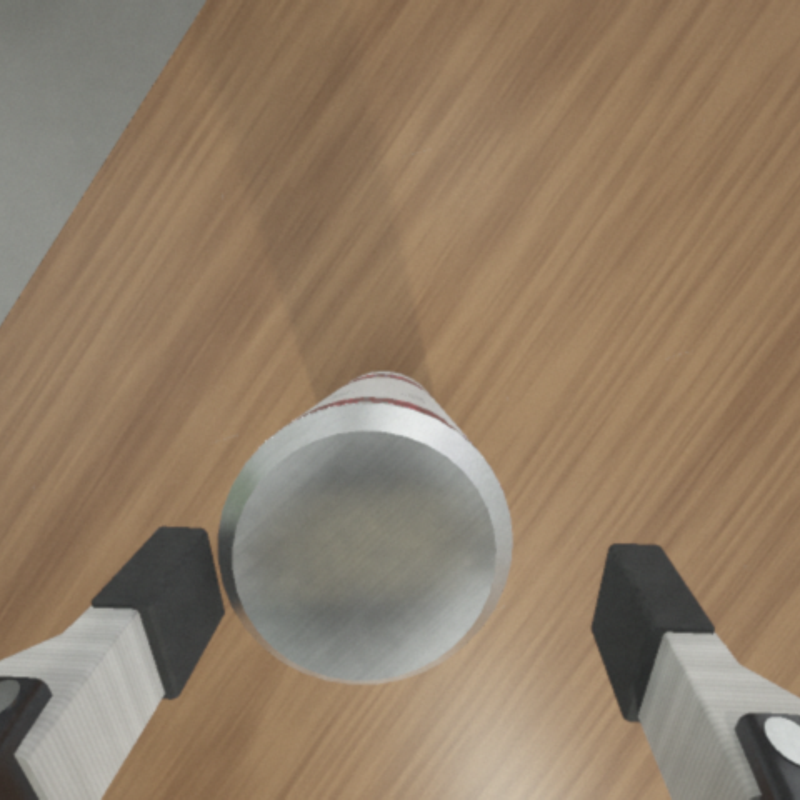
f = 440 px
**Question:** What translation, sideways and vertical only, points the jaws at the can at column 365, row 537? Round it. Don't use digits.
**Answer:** Left one centimetre; up one centimetre

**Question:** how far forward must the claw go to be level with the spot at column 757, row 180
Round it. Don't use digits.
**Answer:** Eighteen centimetres

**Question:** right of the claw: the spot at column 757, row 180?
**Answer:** Yes

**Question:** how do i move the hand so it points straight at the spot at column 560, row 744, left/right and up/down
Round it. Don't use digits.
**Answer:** Right seven centimetres; down twenty centimetres

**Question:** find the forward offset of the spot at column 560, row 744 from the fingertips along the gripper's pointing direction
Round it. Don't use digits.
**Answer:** Nine centimetres

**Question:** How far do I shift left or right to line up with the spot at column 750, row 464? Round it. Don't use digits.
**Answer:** Right seventeen centimetres

